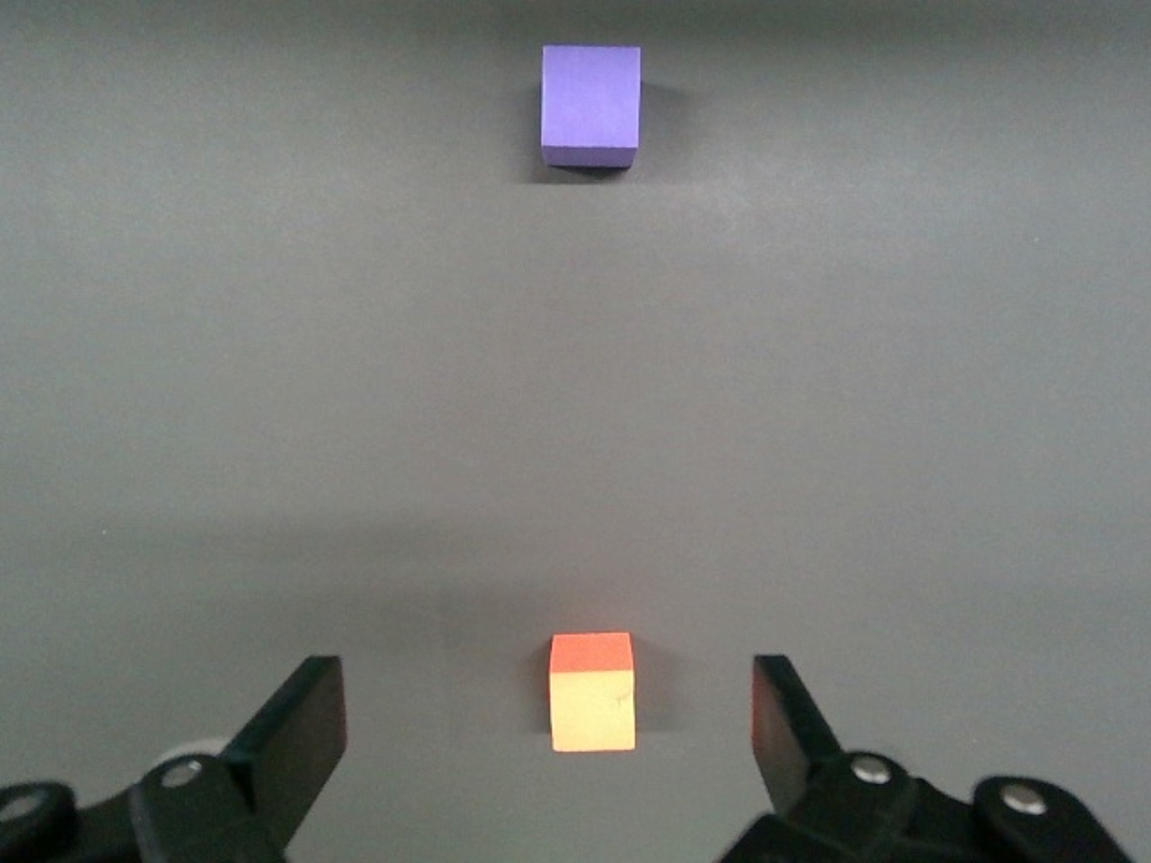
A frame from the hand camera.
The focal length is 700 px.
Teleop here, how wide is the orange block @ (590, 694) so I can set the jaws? Maybe 6 cm.
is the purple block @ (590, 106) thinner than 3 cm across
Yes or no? No
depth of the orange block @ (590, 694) It's about 50 cm away.
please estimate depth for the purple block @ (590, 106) I'd estimate 43 cm.
